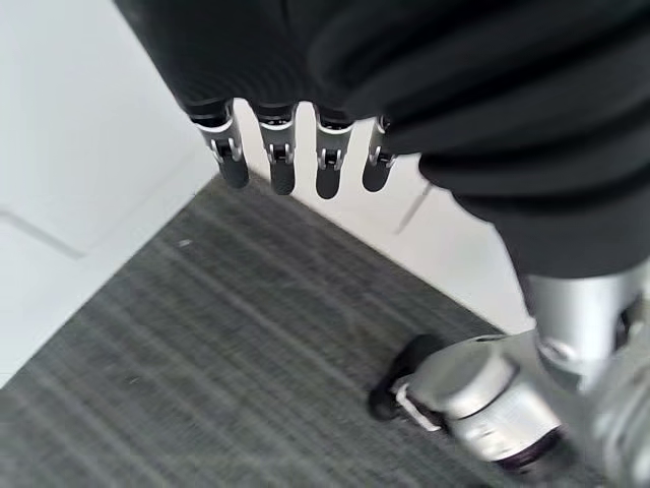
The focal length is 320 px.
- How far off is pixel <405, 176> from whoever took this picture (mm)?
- Depth: 480 mm.
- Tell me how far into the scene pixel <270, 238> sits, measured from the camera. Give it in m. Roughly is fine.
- That's 0.70 m.
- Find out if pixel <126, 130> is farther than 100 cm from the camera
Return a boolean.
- false
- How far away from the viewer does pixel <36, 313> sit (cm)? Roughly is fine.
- It's about 56 cm away.
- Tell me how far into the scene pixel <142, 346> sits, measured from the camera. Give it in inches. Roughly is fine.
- About 24 in.
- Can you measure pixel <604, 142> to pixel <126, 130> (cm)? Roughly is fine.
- Approximately 60 cm.
